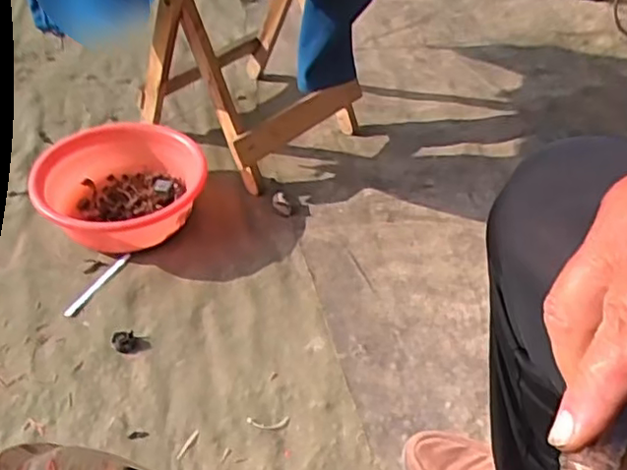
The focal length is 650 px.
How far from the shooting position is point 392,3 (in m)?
1.581

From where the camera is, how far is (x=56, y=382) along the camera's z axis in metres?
0.813

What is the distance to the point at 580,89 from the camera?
4.399 feet

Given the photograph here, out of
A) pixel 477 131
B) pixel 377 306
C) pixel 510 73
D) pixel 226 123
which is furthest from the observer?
pixel 510 73

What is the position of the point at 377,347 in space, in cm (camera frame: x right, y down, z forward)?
(8.9, 15.7, 90.5)

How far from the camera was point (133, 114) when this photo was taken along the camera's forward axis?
48.53 inches

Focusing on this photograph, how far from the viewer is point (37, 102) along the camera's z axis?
124.4cm

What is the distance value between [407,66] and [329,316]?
0.745m

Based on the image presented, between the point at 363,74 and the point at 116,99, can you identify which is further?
the point at 363,74

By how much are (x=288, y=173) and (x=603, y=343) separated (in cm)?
96.0

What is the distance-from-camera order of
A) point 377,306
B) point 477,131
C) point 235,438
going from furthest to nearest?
1. point 477,131
2. point 377,306
3. point 235,438

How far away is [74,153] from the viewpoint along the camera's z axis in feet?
3.408

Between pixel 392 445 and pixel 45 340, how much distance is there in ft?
1.544

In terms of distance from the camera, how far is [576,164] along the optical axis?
15.56 inches

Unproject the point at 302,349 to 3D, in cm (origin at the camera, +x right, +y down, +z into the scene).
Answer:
(-1.4, 15.3, 86.9)

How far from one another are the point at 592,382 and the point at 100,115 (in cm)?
118.6

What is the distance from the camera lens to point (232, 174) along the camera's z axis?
109.3cm

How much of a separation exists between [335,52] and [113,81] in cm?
48.8

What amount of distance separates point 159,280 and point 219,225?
0.139 m

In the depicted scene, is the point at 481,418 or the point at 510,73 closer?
the point at 481,418

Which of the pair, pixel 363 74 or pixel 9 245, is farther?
pixel 363 74

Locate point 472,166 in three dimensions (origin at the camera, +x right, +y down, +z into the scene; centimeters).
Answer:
(28.2, -12.1, 115.0)

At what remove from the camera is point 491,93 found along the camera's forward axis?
134.2 centimetres
